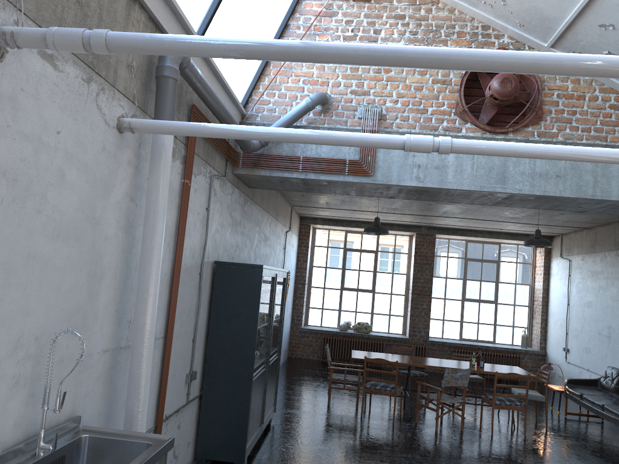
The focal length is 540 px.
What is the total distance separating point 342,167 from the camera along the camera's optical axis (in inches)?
260

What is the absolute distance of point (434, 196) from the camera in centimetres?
717

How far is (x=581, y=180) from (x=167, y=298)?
194 inches

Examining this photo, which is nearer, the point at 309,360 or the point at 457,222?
the point at 457,222

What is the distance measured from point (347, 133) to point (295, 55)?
4.22 ft

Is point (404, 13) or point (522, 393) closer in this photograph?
point (404, 13)

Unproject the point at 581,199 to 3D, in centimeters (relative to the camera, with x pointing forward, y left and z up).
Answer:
(648, -329, 39)

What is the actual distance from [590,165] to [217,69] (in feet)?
14.7

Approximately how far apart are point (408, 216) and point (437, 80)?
21.2 feet

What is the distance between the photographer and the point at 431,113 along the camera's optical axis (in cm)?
673

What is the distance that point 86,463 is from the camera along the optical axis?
314 cm

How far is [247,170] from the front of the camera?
674 cm

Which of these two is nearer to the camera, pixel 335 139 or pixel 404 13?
pixel 335 139

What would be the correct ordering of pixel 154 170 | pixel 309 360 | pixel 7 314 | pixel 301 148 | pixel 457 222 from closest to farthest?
pixel 7 314 < pixel 154 170 < pixel 301 148 < pixel 457 222 < pixel 309 360

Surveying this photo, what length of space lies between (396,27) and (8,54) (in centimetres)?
540

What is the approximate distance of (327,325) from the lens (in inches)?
610

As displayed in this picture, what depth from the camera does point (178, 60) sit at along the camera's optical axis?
12.8ft

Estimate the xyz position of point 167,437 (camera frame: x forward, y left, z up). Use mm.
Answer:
(3197, 845, -1227)

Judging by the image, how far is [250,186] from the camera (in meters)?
7.66

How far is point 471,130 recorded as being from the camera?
6.66 metres

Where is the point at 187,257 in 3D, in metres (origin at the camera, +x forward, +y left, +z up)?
(5.25, 1.19, -0.25)

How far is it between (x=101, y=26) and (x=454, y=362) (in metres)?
8.52

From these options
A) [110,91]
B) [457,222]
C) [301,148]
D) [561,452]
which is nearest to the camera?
[110,91]
